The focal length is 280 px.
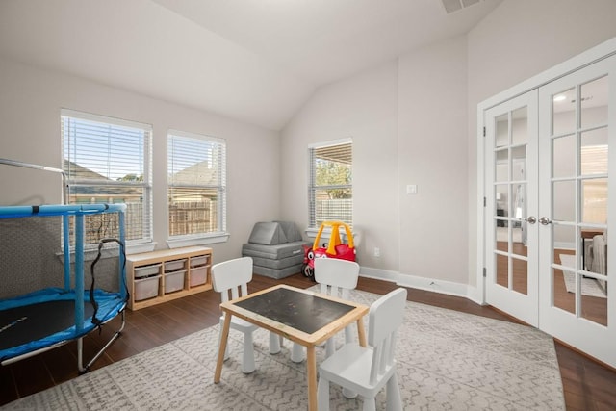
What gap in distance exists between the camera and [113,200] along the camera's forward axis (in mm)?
3529

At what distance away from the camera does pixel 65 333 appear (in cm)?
195

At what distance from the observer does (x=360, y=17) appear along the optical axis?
313cm

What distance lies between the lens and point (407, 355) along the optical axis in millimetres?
2172

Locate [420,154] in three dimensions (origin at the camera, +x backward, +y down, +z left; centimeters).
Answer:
(-379, -69, -152)

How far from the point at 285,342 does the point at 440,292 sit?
7.41 ft

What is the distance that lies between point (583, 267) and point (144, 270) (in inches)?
165

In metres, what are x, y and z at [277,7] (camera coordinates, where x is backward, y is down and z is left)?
(-2.92, -2.07, 0.32)

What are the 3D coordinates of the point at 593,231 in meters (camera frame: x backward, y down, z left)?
(-2.14, 0.20, -2.19)

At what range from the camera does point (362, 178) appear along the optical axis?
14.7 feet

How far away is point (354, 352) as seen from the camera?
5.14ft

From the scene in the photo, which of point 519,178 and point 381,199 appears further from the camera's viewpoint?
point 381,199

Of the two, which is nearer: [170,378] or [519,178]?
[170,378]

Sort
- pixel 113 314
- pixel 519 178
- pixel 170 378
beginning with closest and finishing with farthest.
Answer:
pixel 170 378, pixel 113 314, pixel 519 178

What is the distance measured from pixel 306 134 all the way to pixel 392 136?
1.69 metres

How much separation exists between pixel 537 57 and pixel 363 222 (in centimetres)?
279

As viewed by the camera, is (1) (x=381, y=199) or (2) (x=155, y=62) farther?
(1) (x=381, y=199)

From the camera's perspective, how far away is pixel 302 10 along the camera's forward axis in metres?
2.98

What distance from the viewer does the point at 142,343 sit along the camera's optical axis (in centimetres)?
241

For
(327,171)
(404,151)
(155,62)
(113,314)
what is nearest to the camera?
(113,314)

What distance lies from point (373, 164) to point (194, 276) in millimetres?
3055

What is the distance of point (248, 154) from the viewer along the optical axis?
16.7 ft

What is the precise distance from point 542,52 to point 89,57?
4.45m
